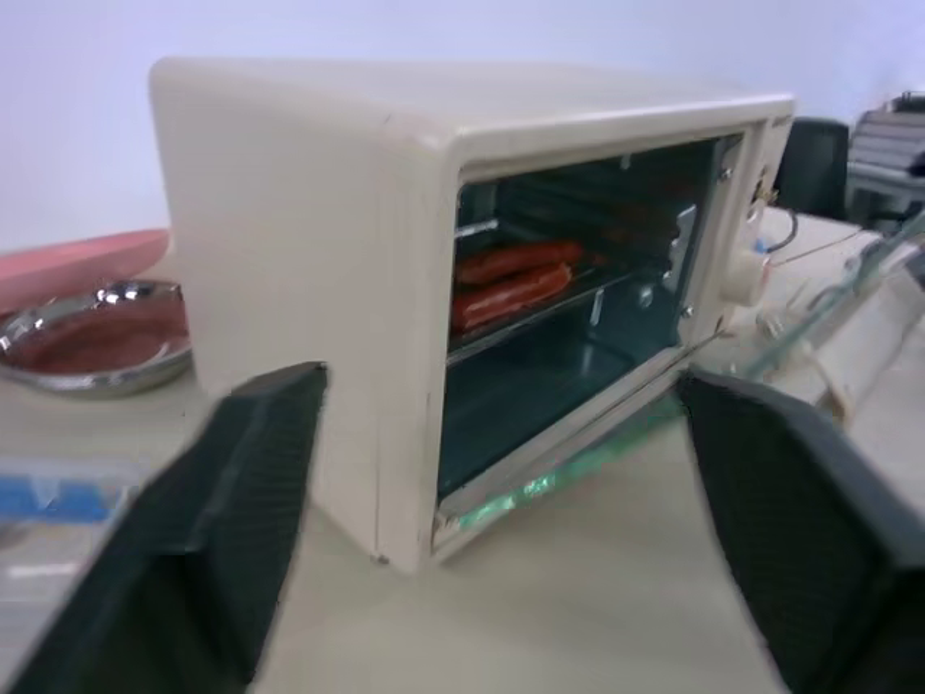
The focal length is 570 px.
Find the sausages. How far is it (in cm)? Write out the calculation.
Pixel: (513, 282)
Endpoints: (504, 279), (517, 313)
Size in the image = √((517 - 504)² + (313 - 279)²) = 36 px
Physical size ≈ 2.2 cm
Depth = focal length × physical size / size in the image = 570 × 2.2 / 36 = 34.8 cm
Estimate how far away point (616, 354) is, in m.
0.442
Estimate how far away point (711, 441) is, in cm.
9.0
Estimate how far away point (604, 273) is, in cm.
40.4
